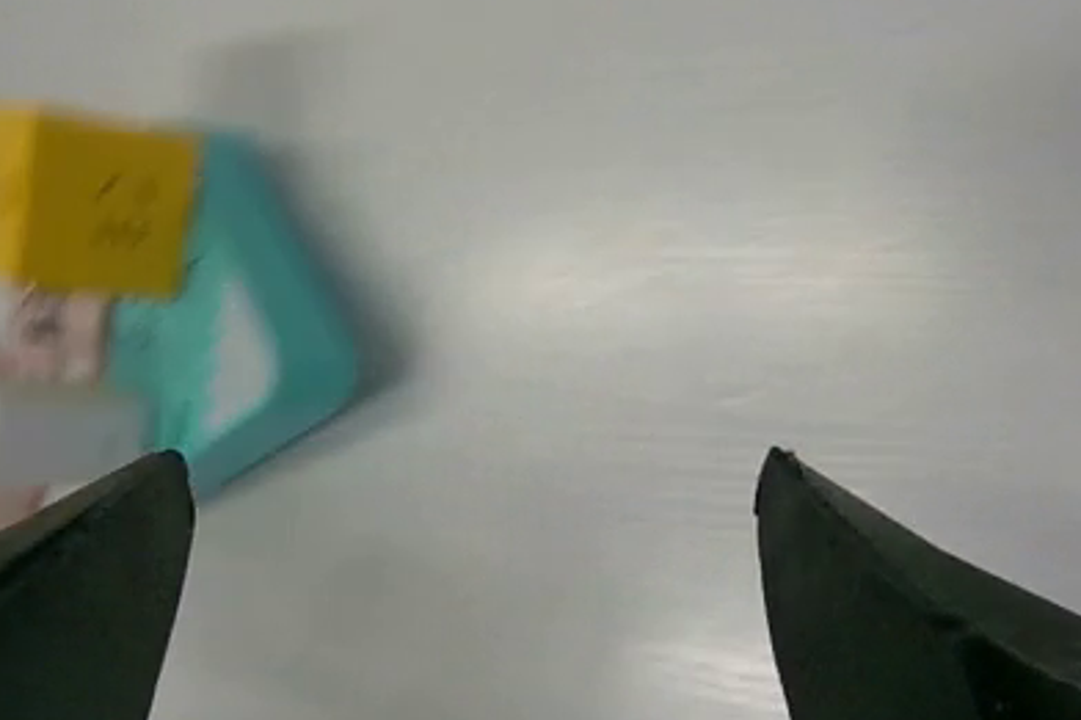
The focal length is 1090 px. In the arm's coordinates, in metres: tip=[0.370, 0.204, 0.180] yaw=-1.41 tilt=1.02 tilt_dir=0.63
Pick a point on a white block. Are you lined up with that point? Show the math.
White block: at (9, 434)
Where the gripper would land if lowered vertically: (876, 411)
Error right in the picture ≈ -0.252 m
Error up in the picture ≈ -0.014 m
Picture right, in the arm's axes = (cos(yaw), sin(yaw)) = (cos(-1.41), sin(-1.41)) = (0.160, -0.987)
Picture up, in the arm's axes = (-sin(yaw), cos(yaw)) = (0.987, 0.160)
Move = error right × picture right + error up × picture up = -0.252 × (0.160, -0.987) + (-0.014) × (0.987, 0.160) = (-0.054, 0.246) m
New position = tip + move = (0.370, 0.204) + (-0.054, 0.246) = (0.316, 0.450) m
Length of the move = √((-0.054)² + 0.246²) = 0.252 m
Lined up (within 0.02 m)? 0.252 ≥ 0.02, so no
